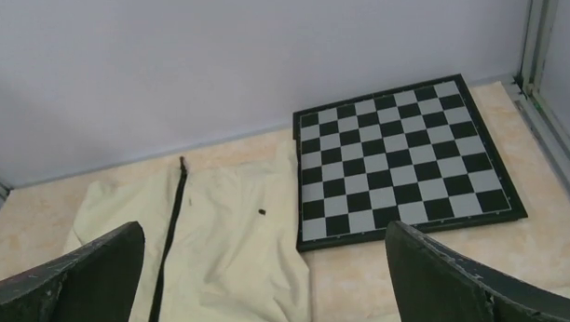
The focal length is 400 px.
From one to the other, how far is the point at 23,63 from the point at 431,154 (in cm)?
74.6

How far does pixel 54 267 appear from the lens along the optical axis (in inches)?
3.69

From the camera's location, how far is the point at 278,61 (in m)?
0.738

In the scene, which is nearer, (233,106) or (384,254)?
(384,254)

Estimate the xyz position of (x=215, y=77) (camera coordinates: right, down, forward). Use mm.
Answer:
(-132, -157, 763)

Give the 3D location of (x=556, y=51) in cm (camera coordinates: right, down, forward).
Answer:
(42.9, -17.3, 64.5)

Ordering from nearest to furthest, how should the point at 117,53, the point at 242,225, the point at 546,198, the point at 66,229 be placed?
the point at 546,198 < the point at 242,225 < the point at 117,53 < the point at 66,229

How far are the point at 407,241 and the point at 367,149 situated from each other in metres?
0.566

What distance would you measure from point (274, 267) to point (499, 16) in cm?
54.9

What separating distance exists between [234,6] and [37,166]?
0.643 meters

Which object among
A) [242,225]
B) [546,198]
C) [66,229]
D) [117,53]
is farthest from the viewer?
[66,229]

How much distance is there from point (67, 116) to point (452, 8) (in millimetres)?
764

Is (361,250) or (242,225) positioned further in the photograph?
(242,225)

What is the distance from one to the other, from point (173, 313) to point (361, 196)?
1.096 feet

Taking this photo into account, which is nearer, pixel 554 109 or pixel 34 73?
pixel 554 109

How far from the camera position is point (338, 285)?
0.557 m

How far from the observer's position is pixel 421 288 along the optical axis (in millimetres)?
113

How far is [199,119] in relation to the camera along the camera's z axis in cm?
84.1

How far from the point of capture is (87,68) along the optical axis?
2.449 feet

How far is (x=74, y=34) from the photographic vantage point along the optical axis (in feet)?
2.282

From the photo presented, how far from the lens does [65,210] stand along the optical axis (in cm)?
84.5

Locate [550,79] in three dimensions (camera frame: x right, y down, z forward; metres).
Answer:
(0.441, -0.135, 0.677)

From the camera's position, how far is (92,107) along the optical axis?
0.817 m
